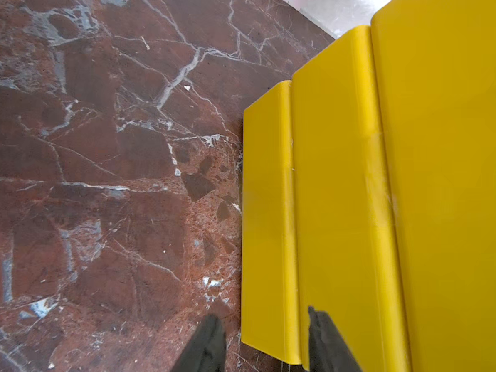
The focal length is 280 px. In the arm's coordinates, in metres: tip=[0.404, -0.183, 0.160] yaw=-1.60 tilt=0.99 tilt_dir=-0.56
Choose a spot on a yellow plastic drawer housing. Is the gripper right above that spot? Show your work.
Yellow plastic drawer housing: pixel (269, 299)
Where the gripper would land: (143, 298)
Gap right in the image ≈ 0.077 m
Gap up in the image ≈ -0.001 m
Image right, in the arm's axes = (cos(yaw), sin(yaw)) = (cos(-1.60), sin(-1.60)) = (-0.029, -1.000)
Image up, in the arm's axes = (-sin(yaw), cos(yaw)) = (1.000, -0.029)
Move = gap right × image right + gap up × image up = 0.077 × (-0.029, -1.000) + (-0.001) × (1.000, -0.029) = (-0.003, -0.077) m
Goal = tip + move = (0.404, -0.183) + (-0.003, -0.077) = (0.401, -0.260) m
Length of the move = √((-0.003)² + (-0.077)²) = 0.077 m
Lined up (within 0.02 m)? 0.077 ≥ 0.02, so no
